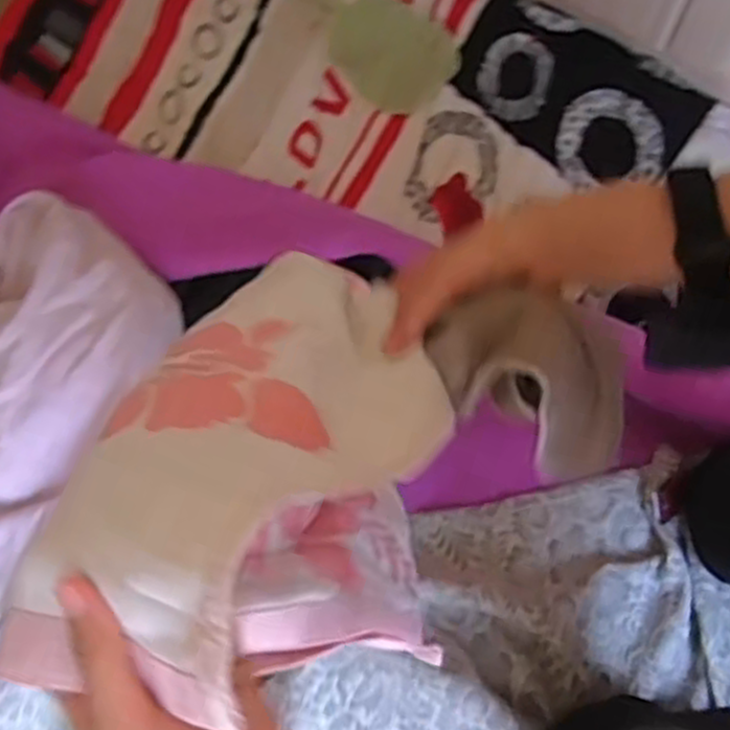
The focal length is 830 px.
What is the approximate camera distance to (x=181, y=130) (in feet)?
3.367

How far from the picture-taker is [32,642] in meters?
0.322

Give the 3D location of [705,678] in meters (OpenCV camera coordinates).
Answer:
(0.338, 0.312, 0.831)

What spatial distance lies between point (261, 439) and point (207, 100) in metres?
0.745

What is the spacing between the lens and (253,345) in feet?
1.437

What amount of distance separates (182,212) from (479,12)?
1.391 feet

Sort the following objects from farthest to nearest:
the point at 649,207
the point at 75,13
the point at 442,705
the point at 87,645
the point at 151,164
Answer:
the point at 75,13, the point at 151,164, the point at 442,705, the point at 649,207, the point at 87,645

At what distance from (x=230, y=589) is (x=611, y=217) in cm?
29.2

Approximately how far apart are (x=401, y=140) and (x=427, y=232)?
0.116m

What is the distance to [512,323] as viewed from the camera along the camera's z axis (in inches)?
17.84

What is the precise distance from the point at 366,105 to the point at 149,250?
307 millimetres

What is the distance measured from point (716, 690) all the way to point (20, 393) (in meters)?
0.734

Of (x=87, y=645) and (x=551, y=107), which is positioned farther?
(x=551, y=107)

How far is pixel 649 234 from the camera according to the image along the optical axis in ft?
1.461

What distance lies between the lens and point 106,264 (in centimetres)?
82.2

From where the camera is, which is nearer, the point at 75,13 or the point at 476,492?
the point at 476,492

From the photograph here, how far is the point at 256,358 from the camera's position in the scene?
42.3 centimetres

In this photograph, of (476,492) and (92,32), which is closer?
(476,492)

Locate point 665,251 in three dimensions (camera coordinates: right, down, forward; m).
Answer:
(0.157, -0.059, 0.444)

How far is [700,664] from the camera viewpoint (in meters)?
0.837

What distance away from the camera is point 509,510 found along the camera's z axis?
0.886 meters

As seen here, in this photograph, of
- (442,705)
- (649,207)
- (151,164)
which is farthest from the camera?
(151,164)

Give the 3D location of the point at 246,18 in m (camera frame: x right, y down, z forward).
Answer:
(-0.146, -0.421, 1.023)
